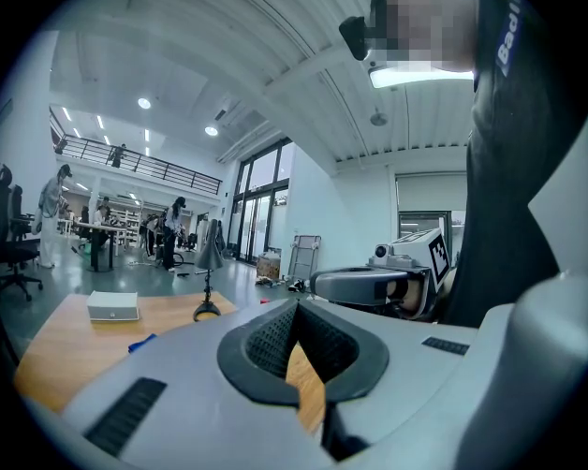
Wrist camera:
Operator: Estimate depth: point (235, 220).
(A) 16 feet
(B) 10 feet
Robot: A
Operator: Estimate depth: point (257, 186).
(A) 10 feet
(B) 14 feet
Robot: B
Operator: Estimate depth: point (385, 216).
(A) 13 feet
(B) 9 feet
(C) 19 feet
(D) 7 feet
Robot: D
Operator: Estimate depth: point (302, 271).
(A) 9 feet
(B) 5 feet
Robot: A
